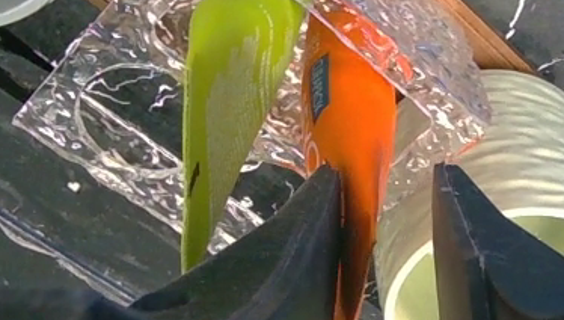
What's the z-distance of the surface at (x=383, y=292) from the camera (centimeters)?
Around 21.8cm.
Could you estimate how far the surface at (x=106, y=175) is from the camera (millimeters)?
I'd estimate 212mm.
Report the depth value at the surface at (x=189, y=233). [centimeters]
12.1cm.
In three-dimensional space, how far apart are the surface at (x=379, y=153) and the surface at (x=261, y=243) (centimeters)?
Just about 6.1cm.
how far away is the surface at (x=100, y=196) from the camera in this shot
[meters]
The camera is 0.358m from the surface at (x=100, y=196).
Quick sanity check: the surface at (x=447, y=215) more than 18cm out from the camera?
no
